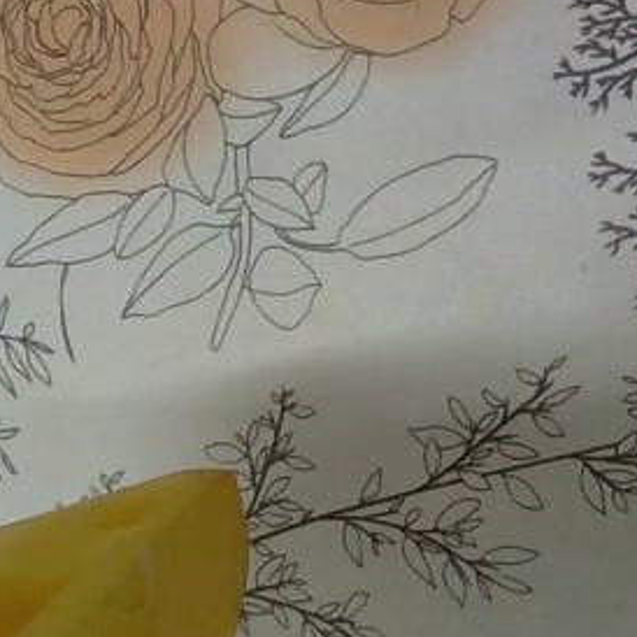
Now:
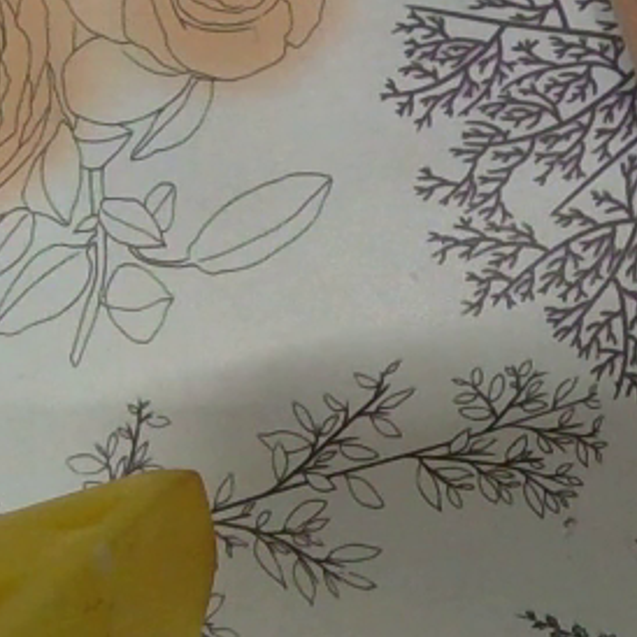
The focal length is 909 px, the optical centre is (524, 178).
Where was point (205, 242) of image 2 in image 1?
[358, 226]
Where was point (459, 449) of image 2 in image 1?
[626, 451]
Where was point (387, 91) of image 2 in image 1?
[560, 71]
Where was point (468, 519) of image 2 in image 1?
[634, 524]
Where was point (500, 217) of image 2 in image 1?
out of view
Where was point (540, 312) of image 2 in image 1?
out of view
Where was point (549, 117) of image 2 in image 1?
out of view
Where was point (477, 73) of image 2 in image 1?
out of view
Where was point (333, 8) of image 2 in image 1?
out of view
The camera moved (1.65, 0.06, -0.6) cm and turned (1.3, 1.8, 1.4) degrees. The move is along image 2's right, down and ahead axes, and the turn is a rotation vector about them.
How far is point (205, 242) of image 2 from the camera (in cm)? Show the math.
Same point in image 1: (358, 226)
Lens distortion: small
With the camera's turn undone = (358, 226) rotated by (-1.3, -1.8, -1.4) degrees = (330, 252)
Disparity in x = 330 - 205 = 125 px
Pixels from centre = 330 - 524 = -194 px
Depth = (focal length * move right - pixels from centre * move ahead) / disparity = (909 * 1.65 - (-194) * (-0.6)) / 125 = (1499.85 - 116.4) / 125 = 1383.45 / 125 = 11.1 cm
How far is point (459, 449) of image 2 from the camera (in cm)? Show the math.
Same point in image 1: (626, 451)
Lens distortion: small
With the camera's turn undone = (626, 451) rotated by (-1.3, -1.8, -1.4) degrees = (605, 470)
Disparity in x = 605 - 459 = 146 px
Pixels from centre = 605 - 524 = 81 px
Depth = (focal length * move right - pixels from centre * move ahead) / disparity = (909 * 1.65 - 81 * (-0.6)) / 146 = (1499.85 - (-48.6)) / 146 = 1548.45 / 146 = 10.6 cm
